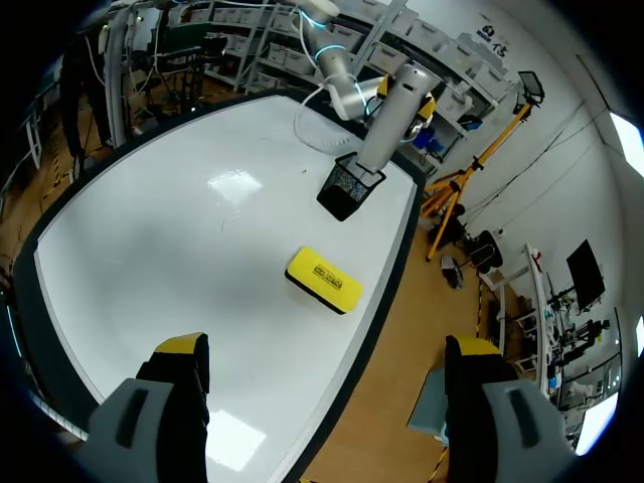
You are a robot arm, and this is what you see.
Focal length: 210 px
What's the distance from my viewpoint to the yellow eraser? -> 29.2 cm
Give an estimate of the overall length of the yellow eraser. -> 11.0 cm
